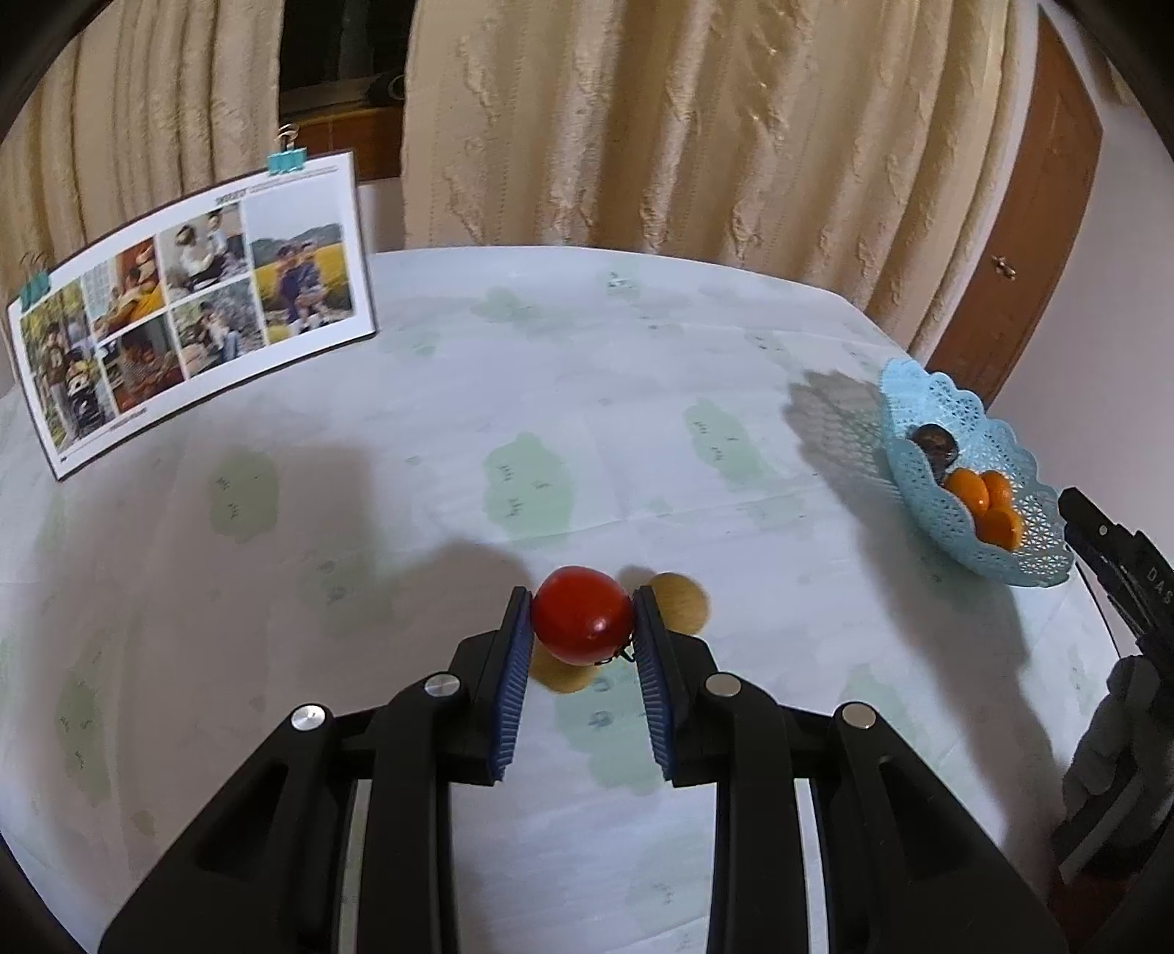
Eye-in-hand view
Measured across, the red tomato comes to 1.1 inches.
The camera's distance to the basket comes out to 11.9 inches.
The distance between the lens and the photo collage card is 8.4 inches.
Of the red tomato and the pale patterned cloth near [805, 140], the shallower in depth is the red tomato.
